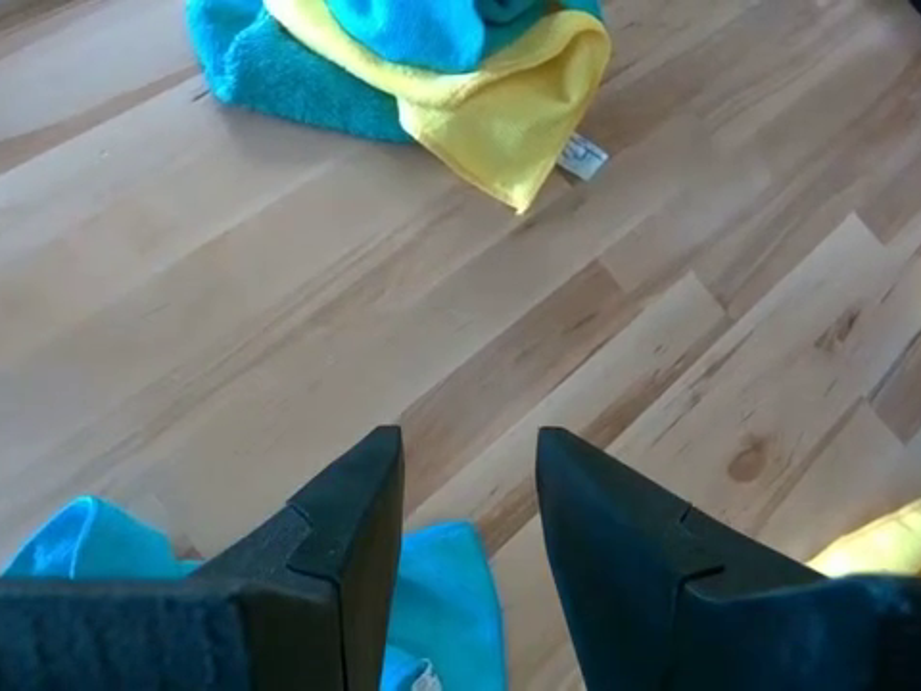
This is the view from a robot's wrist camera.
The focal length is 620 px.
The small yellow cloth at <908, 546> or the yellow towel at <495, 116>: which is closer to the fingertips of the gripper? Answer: The yellow towel.
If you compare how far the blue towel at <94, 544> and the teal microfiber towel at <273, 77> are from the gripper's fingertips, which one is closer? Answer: The blue towel.
